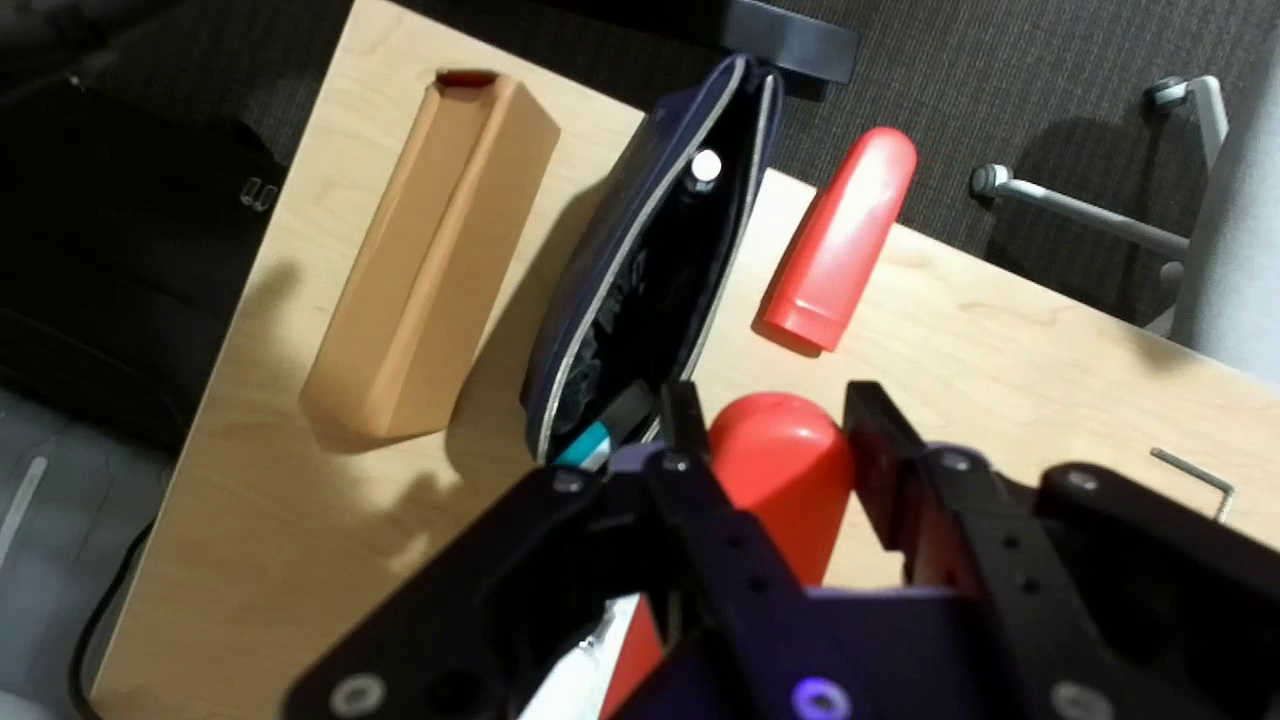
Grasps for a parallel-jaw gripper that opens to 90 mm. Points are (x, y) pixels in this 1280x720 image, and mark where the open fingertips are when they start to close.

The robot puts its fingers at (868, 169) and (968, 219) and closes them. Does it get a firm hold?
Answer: No

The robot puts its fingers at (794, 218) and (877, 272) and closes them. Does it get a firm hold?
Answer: Yes

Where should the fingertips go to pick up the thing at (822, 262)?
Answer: [[788, 211], [889, 262]]

